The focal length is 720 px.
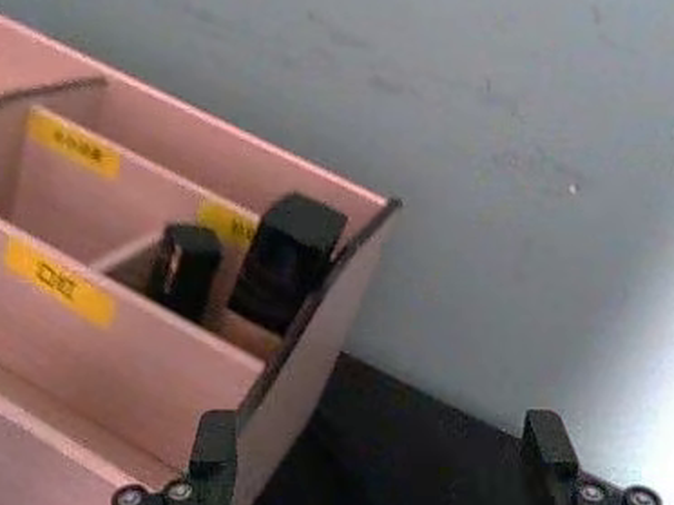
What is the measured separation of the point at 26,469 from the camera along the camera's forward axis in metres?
0.22

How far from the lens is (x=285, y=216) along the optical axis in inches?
10.18

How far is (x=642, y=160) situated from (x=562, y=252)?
0.07 meters

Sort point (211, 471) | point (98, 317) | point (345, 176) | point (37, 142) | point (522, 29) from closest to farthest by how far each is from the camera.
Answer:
point (211, 471) < point (98, 317) < point (37, 142) < point (522, 29) < point (345, 176)

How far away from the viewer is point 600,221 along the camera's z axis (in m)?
0.40

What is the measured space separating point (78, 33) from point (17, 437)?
319 mm

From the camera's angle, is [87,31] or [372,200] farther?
[87,31]

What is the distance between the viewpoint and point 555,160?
1.296 feet

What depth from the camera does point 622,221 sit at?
0.40 m

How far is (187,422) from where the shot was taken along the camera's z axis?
10.48 inches

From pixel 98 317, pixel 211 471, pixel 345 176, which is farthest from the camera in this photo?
pixel 345 176

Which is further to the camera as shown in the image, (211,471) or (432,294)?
(432,294)

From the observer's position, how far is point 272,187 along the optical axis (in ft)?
1.14

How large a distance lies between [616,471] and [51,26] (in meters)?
0.46

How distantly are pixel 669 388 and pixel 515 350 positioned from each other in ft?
0.30

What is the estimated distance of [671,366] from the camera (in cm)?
41.9

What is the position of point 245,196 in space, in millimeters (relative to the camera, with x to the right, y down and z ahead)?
(-45, -28, 355)

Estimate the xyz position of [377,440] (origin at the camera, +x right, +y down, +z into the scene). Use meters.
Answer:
(0.022, 0.102, 0.397)

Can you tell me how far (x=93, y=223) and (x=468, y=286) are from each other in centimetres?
22.4

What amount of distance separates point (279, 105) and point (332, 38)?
0.05m

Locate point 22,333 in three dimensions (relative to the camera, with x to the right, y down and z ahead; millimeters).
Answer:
(-122, 31, 281)

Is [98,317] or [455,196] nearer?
[98,317]

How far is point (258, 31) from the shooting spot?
0.42 m
